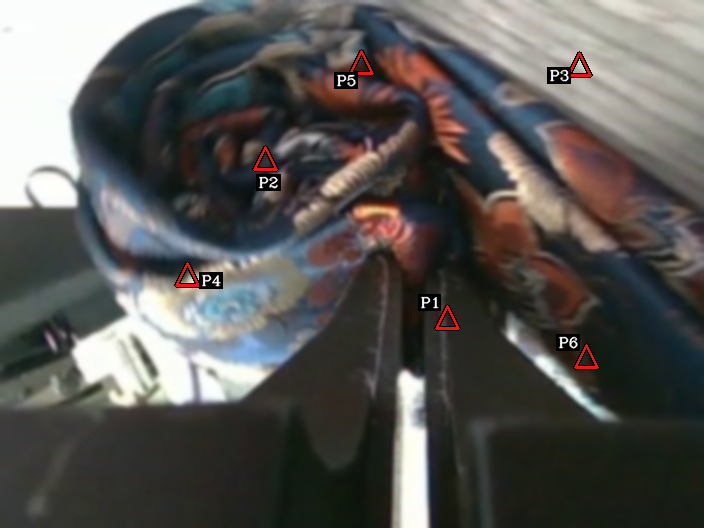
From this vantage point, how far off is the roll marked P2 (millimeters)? 148mm
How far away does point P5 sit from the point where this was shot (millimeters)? 147mm
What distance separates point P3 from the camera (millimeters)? 109mm
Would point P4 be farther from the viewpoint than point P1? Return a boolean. true
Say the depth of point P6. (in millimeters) 118mm
